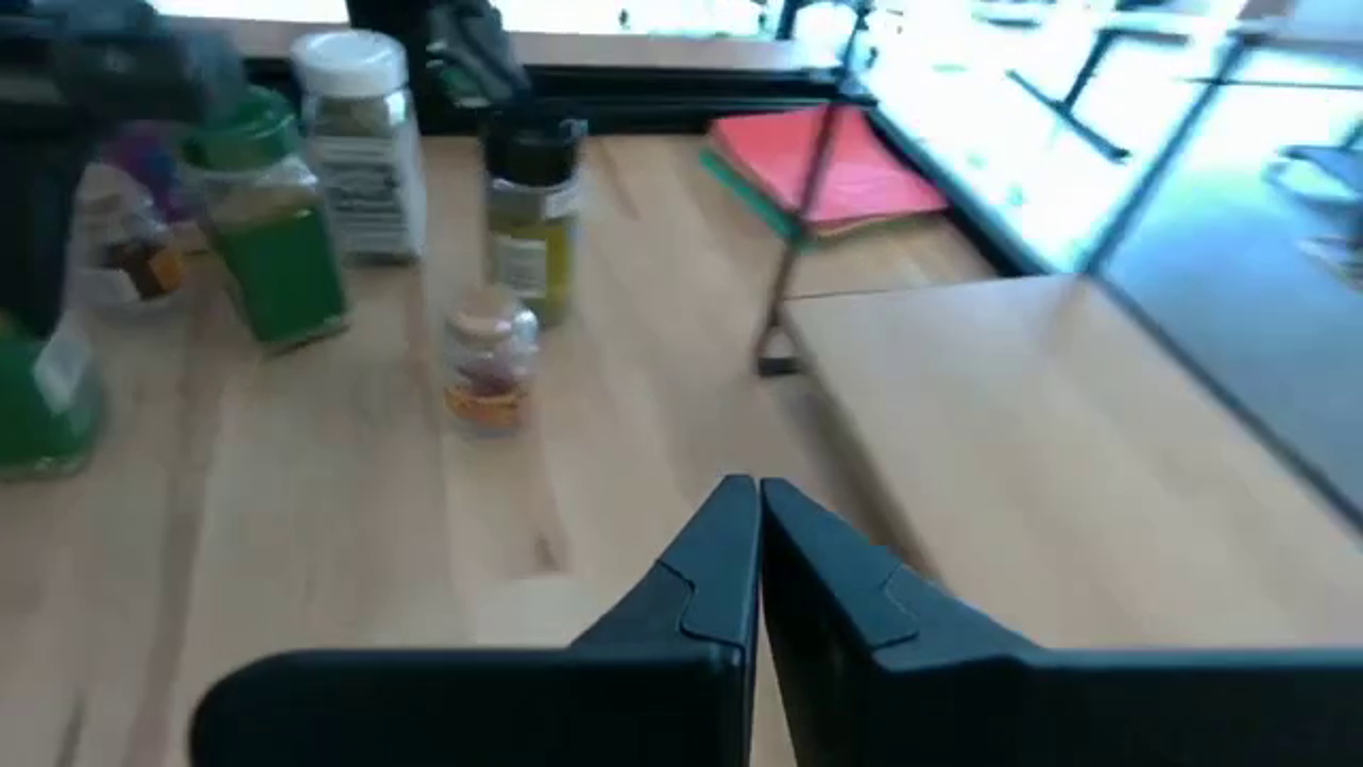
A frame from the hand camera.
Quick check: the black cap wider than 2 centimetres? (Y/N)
Y
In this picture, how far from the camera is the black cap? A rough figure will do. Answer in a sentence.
The depth is 29 centimetres.
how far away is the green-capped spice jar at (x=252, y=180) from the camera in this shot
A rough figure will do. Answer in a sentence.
I'd estimate 26 centimetres.
